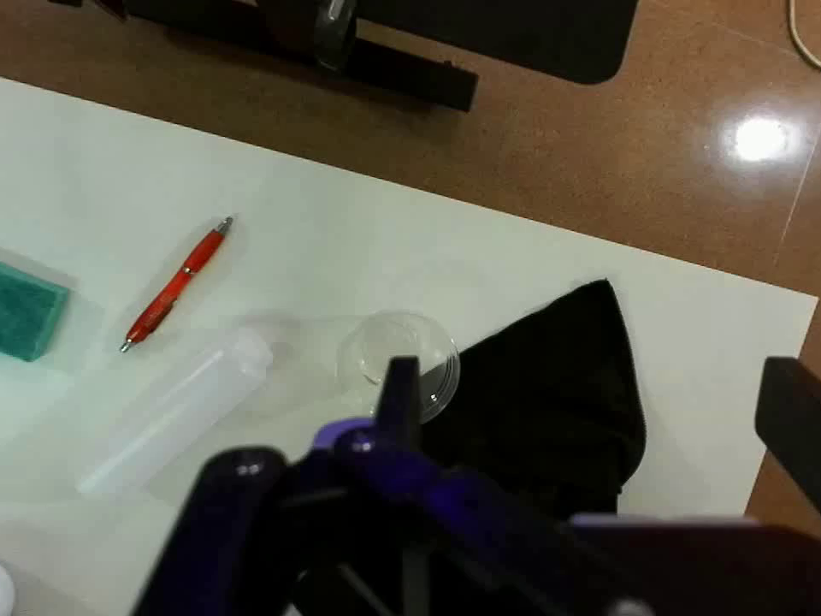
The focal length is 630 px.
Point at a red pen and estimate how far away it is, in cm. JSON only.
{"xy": [146, 323], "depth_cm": 49.9}
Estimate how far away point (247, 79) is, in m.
1.247
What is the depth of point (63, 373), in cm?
50.2
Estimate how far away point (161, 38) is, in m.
1.207
